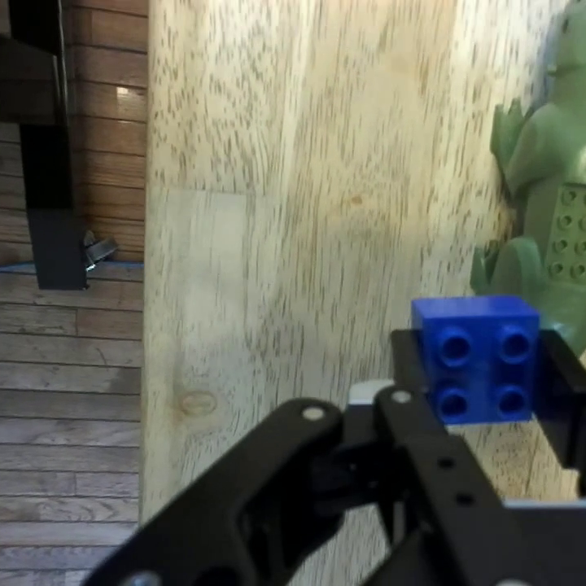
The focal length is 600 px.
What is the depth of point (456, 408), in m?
0.166
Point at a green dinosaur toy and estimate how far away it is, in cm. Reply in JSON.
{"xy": [578, 172], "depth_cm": 19.3}
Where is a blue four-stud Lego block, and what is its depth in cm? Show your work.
Position in the image: (478, 366)
Opposite edges: (475, 296), (479, 424)
Size in the image = sqrt((479 - 475)^2 + (424 - 296)^2) = 128 px
Physical size ≈ 3.6 cm
Depth = focal length * physical size / size in the image = 600 * 3.6 / 128 = 16.9 cm
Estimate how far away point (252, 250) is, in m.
0.238
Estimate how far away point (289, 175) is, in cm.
23.2
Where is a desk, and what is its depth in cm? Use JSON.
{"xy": [334, 245], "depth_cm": 24.3}
